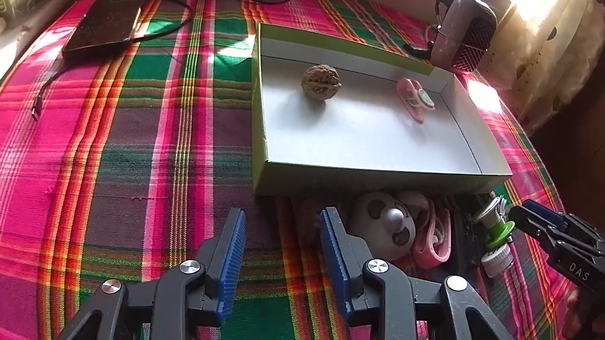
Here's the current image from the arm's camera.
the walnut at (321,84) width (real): 3.0 centimetres
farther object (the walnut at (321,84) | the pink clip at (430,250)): the walnut
